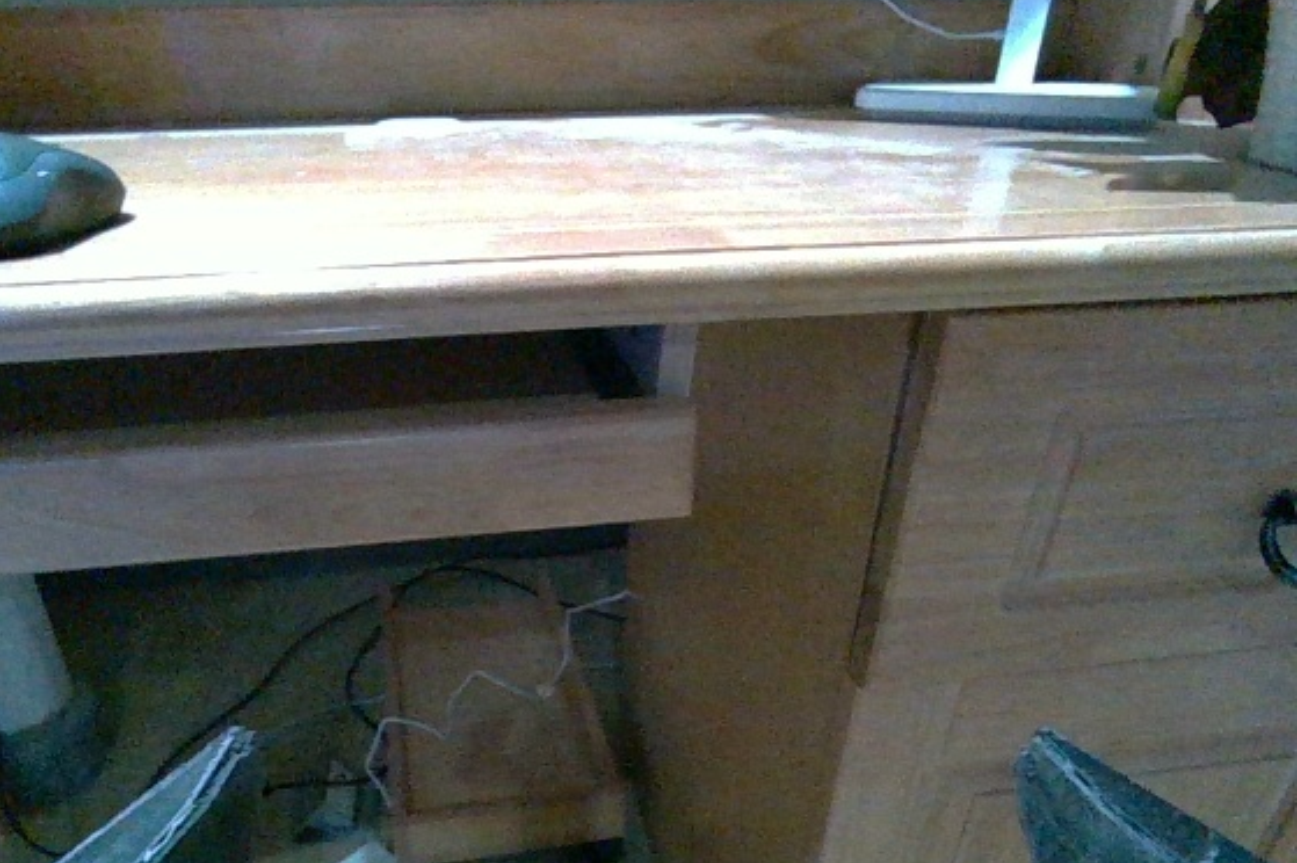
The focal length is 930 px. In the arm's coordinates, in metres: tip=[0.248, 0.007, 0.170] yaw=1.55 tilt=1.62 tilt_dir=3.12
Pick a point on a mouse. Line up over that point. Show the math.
Mouse: at (8, 191)
Where the gripper would land: (627, 831)
Error right in the image: about -0.202 m
Error up in the image: about 0.269 m
Image right, in the arm's axes = (cos(yaw), sin(yaw)) = (cos(1.55), sin(1.55)) = (0.021, 1.000)
Image up, in the arm's axes = (-sin(yaw), cos(yaw)) = (-1.000, 0.021)
Move = error right * image right + error up * image up = -0.202 * (0.021, 1.000) + 0.269 * (-1.000, 0.021) = (-0.273, -0.196) m
New position = tip + move = (0.248, 0.007) + (-0.273, -0.196) = (-0.025, -0.189) m
Length of the move = sqrt((-0.273)^2 + (-0.196)^2) = 0.336 m
Already lined up (within 0.02 m)? 0.336 >= 0.02, so no
